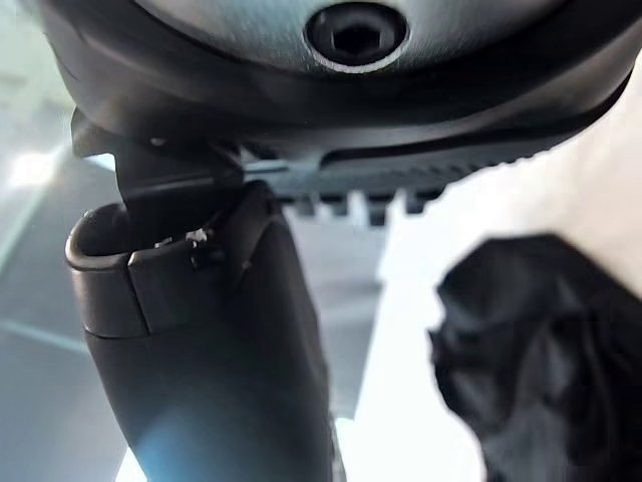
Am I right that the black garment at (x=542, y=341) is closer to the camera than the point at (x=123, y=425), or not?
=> no
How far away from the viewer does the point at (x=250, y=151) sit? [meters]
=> 0.058 m
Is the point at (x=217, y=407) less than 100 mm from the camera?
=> yes
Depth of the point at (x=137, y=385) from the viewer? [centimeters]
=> 6.1 cm
